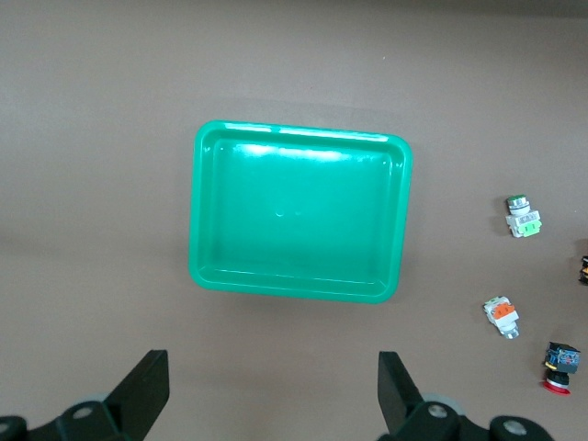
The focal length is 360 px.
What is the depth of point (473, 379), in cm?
60.7
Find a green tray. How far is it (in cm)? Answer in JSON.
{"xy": [299, 207], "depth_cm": 57.6}
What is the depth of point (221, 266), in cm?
59.1
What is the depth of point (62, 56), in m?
0.55
